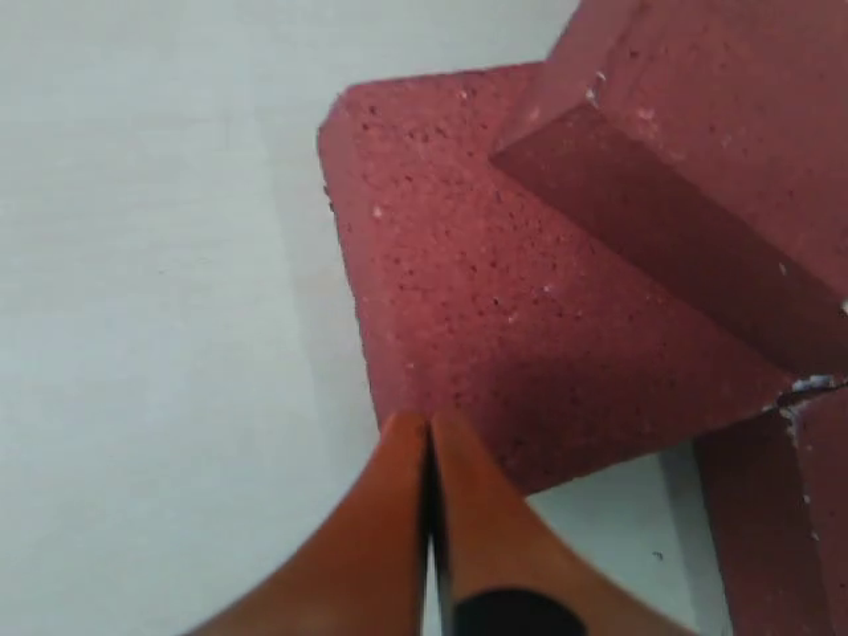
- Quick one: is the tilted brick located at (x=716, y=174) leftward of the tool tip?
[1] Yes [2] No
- [2] No
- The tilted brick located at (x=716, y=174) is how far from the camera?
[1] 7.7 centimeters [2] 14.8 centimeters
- [2] 14.8 centimeters
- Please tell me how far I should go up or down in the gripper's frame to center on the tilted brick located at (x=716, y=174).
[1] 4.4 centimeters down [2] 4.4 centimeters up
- [2] 4.4 centimeters up
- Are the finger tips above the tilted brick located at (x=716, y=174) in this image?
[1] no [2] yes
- [1] no
